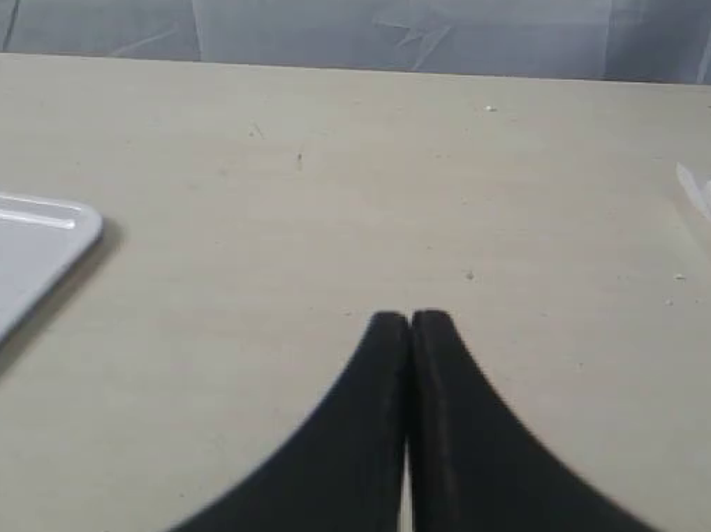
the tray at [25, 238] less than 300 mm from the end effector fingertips No.
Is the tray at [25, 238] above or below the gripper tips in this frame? Above.
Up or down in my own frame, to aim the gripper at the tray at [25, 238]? Down.
